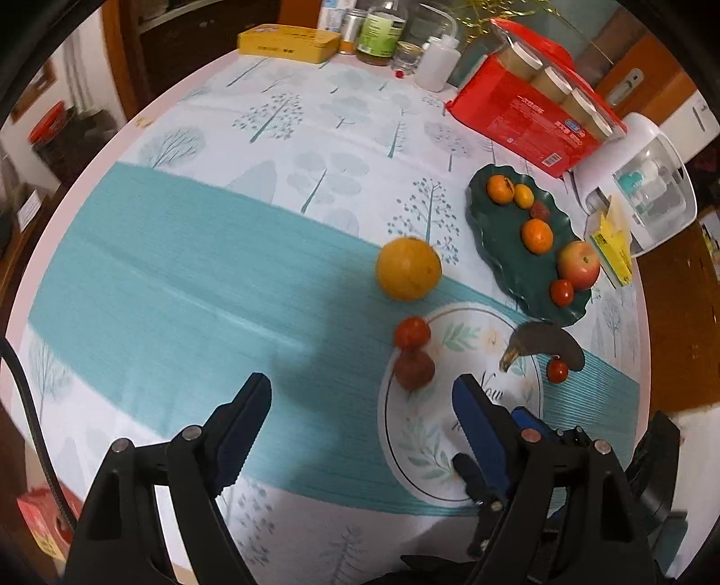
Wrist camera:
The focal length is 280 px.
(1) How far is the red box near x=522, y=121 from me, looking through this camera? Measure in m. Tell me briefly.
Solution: 0.325 meters.
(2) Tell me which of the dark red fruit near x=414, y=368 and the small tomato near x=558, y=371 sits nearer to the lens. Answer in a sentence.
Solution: The dark red fruit is closest.
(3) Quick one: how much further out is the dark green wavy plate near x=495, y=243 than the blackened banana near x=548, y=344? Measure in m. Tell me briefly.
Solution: Close to 0.046 meters.
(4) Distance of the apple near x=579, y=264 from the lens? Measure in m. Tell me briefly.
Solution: Estimated at 0.276 meters.
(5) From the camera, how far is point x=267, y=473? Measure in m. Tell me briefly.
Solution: Maybe 0.176 meters.
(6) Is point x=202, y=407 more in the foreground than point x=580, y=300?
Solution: yes
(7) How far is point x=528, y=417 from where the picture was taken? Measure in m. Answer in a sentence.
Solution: The depth is 0.183 meters.
